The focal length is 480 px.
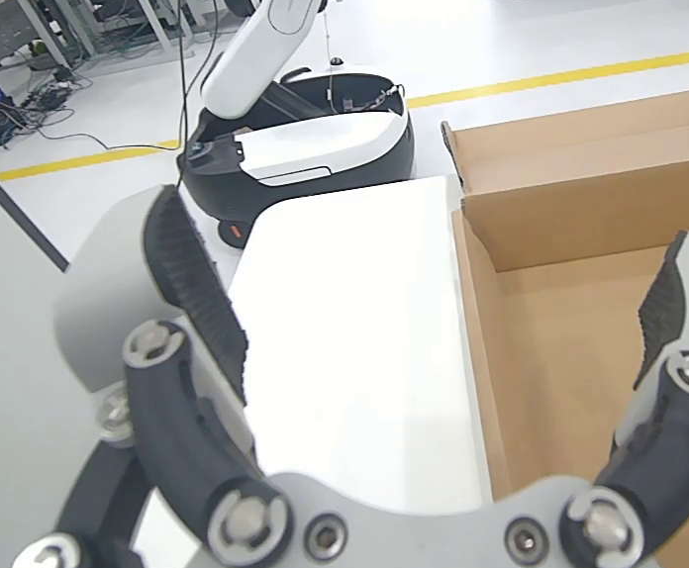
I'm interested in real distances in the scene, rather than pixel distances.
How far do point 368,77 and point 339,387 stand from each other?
1.43 m

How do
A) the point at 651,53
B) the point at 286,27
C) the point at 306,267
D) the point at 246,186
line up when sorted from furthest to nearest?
the point at 651,53
the point at 246,186
the point at 286,27
the point at 306,267

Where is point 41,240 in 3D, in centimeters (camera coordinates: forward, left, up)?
(55.2, 32.4, 4.8)

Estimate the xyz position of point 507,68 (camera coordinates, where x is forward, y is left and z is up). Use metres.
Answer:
(1.969, -0.731, 0.974)

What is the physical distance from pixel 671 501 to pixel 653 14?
2.75 meters

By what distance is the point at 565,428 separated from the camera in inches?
10.24

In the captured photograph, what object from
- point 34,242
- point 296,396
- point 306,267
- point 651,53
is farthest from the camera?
point 651,53

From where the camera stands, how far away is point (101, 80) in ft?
10.34

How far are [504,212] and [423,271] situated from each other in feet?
0.29

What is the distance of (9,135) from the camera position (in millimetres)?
2934

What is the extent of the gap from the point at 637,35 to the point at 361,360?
7.761 feet

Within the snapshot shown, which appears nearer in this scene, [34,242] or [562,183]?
[562,183]

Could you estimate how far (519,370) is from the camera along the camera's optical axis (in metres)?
0.29

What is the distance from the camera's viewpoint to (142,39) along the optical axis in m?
3.54

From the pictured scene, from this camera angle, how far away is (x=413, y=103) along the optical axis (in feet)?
6.53

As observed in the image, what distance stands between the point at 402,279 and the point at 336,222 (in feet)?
0.34

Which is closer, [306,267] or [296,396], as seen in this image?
[296,396]

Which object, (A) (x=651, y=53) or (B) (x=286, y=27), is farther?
(A) (x=651, y=53)

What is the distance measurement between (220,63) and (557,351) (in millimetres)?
1306

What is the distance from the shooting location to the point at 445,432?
0.983ft

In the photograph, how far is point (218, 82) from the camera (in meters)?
1.31

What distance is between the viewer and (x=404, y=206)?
1.462 ft

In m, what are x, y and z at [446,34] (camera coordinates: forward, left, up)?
(2.351, -0.536, 1.344)
